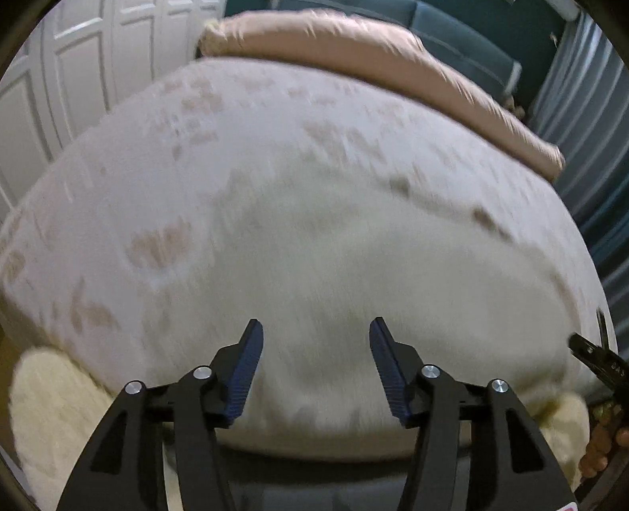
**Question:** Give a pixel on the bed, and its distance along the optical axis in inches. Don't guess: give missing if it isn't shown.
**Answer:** (116, 194), 8.0 inches

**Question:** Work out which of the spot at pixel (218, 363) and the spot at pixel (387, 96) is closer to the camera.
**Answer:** the spot at pixel (218, 363)

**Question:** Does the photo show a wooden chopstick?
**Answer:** no

